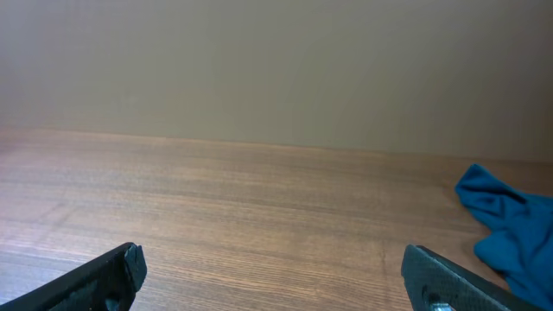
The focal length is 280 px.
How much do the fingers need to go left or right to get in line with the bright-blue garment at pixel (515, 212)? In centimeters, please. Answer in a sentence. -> In the left-right direction, the bright-blue garment at pixel (515, 212) is displaced from the claw by 31.7 cm right.
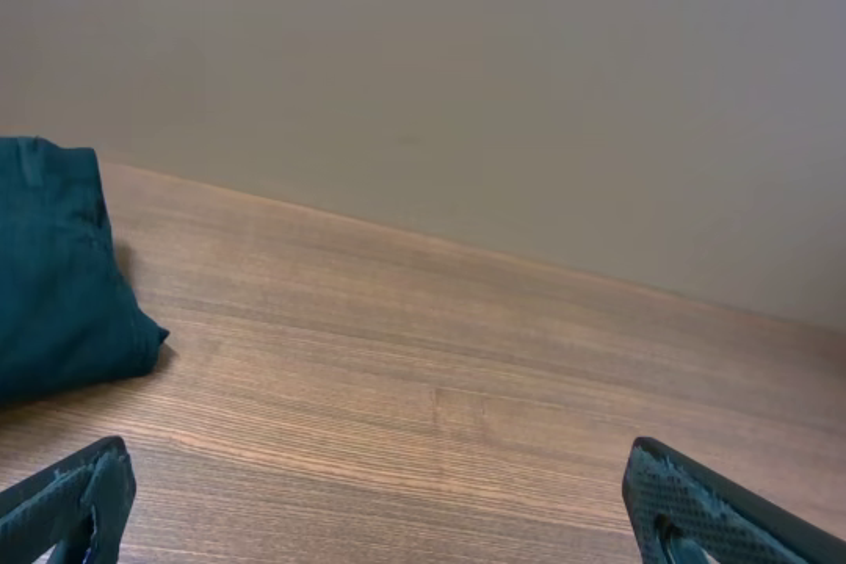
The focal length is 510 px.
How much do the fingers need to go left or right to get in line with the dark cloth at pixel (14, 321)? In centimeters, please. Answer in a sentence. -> In the left-right direction, the dark cloth at pixel (14, 321) is displaced from the claw by 19.0 cm left.
